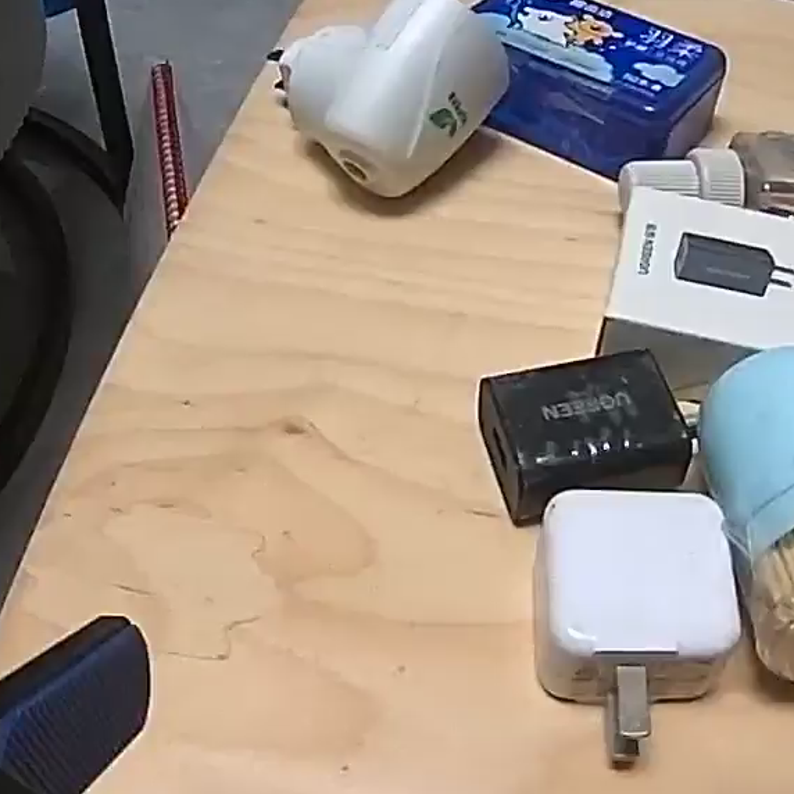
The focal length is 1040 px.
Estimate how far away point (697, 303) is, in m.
0.269
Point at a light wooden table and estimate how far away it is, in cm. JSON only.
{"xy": [325, 332], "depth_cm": 28.8}
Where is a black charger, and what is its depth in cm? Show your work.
Pixel: (582, 432)
Opposite edges: (488, 456), (679, 408)
Size in pixels = sqrt((679 - 488)^2 + (456 - 408)^2) = 197 px
Actual size ≈ 4.8 cm
Distance from the camera = focal length * actual size / size in pixels = 1040 * 4.8 / 197 = 25.3 cm
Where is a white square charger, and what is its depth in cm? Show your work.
Pixel: (637, 596)
Opposite edges: (536, 627), (741, 627)
Size in pixels = 741 - 536 = 205 px
Actual size ≈ 4.2 cm
Distance from the camera = focal length * actual size / size in pixels = 1040 * 4.2 / 205 = 21.3 cm
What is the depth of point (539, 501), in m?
0.244
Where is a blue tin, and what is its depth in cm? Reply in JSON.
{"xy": [603, 75], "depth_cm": 32.6}
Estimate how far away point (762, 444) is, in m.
0.223
